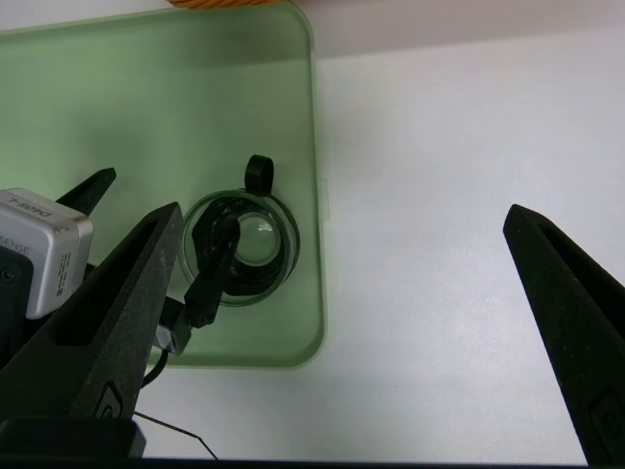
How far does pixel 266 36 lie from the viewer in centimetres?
30.8

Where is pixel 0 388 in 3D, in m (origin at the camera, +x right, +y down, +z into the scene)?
(-0.047, 0.023, 0.063)

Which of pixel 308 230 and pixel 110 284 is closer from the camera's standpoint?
pixel 110 284

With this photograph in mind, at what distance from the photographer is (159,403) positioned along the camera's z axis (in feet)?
1.139

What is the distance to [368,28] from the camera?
0.983 feet

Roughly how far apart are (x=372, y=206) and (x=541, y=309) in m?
0.214

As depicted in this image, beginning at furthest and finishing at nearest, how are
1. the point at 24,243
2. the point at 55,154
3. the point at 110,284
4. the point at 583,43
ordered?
the point at 55,154 > the point at 583,43 > the point at 24,243 > the point at 110,284

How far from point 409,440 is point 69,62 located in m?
0.397

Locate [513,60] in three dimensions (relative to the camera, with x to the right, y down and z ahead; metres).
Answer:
(0.137, -0.118, 0.288)

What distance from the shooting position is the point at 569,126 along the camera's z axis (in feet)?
0.939

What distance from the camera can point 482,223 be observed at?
0.981 feet

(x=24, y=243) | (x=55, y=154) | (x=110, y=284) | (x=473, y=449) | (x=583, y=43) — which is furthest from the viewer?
(x=55, y=154)

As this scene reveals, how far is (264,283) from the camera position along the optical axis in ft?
0.952

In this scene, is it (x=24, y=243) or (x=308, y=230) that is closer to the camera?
(x=24, y=243)

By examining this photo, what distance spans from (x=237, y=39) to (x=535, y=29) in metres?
0.207

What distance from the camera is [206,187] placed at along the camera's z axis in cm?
32.4

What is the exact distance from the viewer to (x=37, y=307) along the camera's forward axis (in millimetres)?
173

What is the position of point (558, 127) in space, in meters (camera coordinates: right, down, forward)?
(0.167, -0.072, 0.287)

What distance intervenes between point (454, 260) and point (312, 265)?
0.335 ft

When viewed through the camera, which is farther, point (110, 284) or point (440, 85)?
point (440, 85)

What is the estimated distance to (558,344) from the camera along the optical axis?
9.1 cm

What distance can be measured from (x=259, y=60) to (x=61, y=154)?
17.9 cm

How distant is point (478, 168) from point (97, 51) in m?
0.303
